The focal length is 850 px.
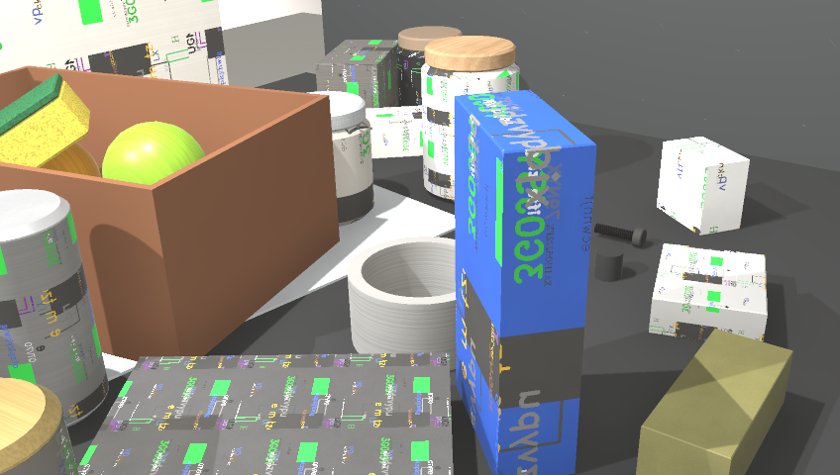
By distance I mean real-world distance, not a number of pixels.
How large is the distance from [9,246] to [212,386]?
122 millimetres

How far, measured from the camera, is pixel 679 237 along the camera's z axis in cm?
67.6

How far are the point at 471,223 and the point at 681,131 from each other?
59.1cm

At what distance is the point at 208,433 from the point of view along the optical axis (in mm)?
412

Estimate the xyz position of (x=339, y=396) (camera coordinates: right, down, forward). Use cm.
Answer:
(-4.2, 8.2, 43.7)

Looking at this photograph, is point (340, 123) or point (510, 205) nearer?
point (510, 205)

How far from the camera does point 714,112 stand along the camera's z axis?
904 millimetres

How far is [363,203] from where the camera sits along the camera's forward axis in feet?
2.316

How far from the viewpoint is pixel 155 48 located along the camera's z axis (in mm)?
1207

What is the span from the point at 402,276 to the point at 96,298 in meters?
0.195

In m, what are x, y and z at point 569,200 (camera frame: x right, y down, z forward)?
(0.064, -0.016, 0.361)

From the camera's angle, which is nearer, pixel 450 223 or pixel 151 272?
pixel 151 272

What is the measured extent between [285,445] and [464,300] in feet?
0.393

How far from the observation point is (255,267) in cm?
57.1

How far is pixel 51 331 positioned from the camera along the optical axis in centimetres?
44.1

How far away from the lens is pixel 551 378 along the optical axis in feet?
1.309

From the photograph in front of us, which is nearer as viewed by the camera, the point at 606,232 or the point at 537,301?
the point at 537,301

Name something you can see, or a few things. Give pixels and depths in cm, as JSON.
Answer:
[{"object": "block", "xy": [716, 409], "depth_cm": 41.6}, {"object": "box", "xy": [702, 185], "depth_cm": 66.1}]
